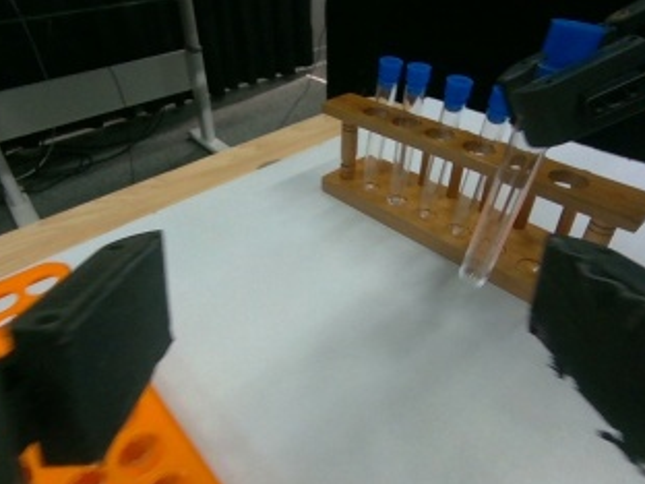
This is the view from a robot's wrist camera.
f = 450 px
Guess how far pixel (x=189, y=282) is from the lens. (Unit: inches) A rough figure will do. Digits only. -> 13
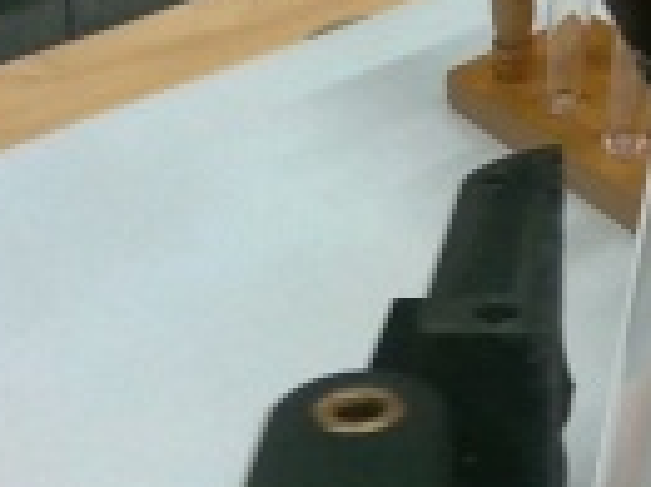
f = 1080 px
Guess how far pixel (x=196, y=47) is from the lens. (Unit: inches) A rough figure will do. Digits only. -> 19
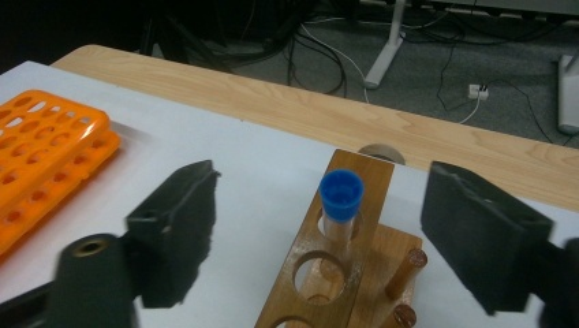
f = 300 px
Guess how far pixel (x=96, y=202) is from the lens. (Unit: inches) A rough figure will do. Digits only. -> 11
